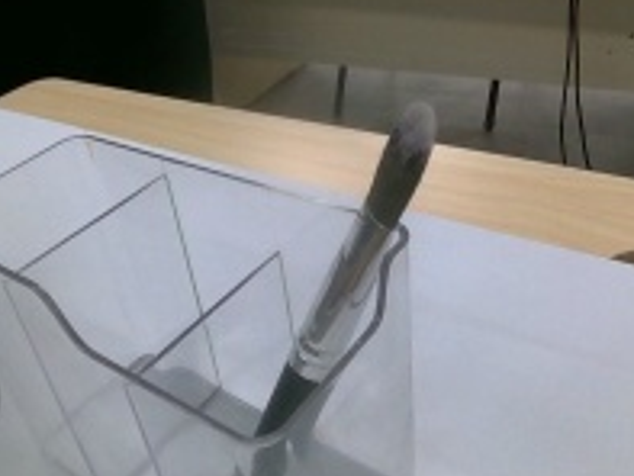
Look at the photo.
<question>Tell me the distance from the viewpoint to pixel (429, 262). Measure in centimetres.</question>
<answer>Roughly 31 centimetres.</answer>
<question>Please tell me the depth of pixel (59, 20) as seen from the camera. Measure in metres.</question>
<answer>It's 1.06 metres away.</answer>
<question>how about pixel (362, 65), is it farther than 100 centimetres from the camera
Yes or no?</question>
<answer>yes</answer>
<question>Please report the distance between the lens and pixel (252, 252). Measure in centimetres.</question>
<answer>Depth: 20 centimetres.</answer>
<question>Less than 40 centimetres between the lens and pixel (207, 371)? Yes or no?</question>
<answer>yes</answer>
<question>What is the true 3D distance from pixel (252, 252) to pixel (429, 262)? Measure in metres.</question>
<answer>~0.13 metres</answer>
